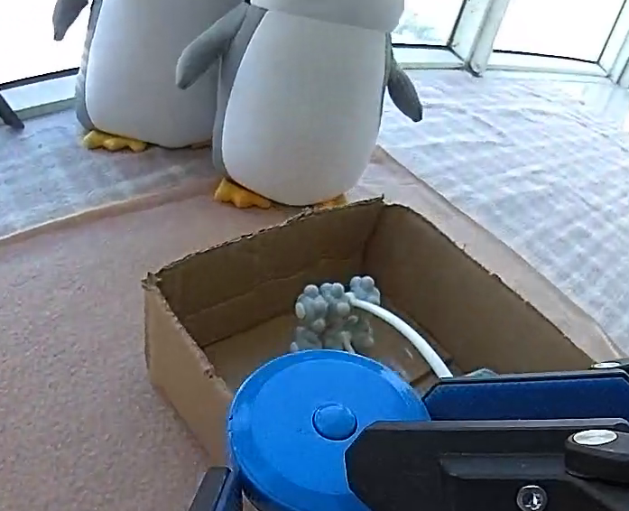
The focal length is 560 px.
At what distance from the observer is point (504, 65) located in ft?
3.16

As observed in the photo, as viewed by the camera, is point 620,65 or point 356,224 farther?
point 620,65

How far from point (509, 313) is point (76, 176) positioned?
33.2cm

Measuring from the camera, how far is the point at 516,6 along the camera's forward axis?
3.098ft

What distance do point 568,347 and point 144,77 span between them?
1.165ft

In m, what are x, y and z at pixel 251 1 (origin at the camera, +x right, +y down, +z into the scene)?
(-0.043, -0.175, 0.352)

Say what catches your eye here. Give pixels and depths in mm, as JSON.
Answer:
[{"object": "cardboard box", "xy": [182, 343], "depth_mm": 218}, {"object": "round blue disc", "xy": [304, 443], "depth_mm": 118}]

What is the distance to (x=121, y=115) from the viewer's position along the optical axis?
432 mm

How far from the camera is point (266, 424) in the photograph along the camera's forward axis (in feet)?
0.40

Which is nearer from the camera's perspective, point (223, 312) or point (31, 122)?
point (223, 312)

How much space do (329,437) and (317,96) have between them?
281 millimetres

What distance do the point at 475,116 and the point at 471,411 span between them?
2.121 ft

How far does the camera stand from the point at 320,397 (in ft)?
0.42

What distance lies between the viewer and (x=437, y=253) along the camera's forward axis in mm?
325

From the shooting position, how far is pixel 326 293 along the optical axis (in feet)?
0.92

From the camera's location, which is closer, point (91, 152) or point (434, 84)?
point (91, 152)

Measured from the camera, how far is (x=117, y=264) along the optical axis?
0.34m

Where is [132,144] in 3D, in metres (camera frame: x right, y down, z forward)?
(-0.154, -0.098, 0.451)
